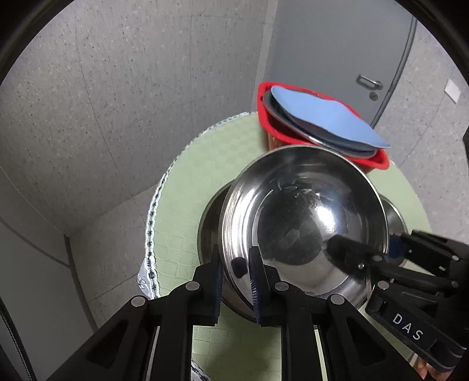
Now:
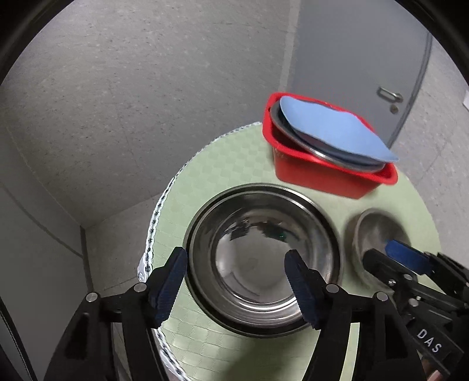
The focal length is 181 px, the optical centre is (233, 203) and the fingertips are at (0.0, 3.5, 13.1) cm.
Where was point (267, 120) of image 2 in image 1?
[262, 109]
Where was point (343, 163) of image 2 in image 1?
[337, 149]
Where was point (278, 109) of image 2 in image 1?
[270, 98]
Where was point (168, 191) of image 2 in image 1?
[162, 189]
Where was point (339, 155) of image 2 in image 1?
[333, 142]
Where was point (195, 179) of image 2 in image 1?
[188, 173]
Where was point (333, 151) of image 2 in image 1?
[328, 137]
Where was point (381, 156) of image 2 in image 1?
[373, 143]
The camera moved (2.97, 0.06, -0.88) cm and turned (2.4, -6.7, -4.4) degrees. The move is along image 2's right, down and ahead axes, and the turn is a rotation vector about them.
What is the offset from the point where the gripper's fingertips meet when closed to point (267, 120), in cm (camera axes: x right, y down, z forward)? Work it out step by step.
Match in image 1: (262, 109)
Lens distortion: significant, but it mostly cancels in the depth
Without the rotation = (262, 109) rotated by (-2.4, 6.7, 4.4) degrees = (290, 119)
Disparity in x = 290 - 267 = 23 px
Pixels from centre = 290 - 233 = 57 px
Depth = (focal length · move right - pixels from centre · move ahead) / disparity = (181 · 2.97 - 57 · (-0.88)) / 23 = (537.57 - (-50.16)) / 23 = 587.73 / 23 = 25.6 cm
Right of the camera ≈ 5.3 cm
Down from the camera ≈ -12.8 cm
From the fingertips = (right, down, depth) - fingertips = (5.3, -12.8, 25.6) - (0.0, 3.5, 13.1) = (5.3, -16.3, 12.5) cm
Between the fingers? no
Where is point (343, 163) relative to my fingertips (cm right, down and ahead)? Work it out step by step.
Match in image 1: (337, 149)
Lens distortion: too large to triangulate
Depth ≈ 21.2 cm
Right of the camera ≈ 15.1 cm
Down from the camera ≈ -5.5 cm
From the fingertips = (right, down, depth) - fingertips = (15.1, -5.5, 21.2) - (0.0, 3.5, 13.1) = (15.1, -9.0, 8.1) cm
Between the fingers? no
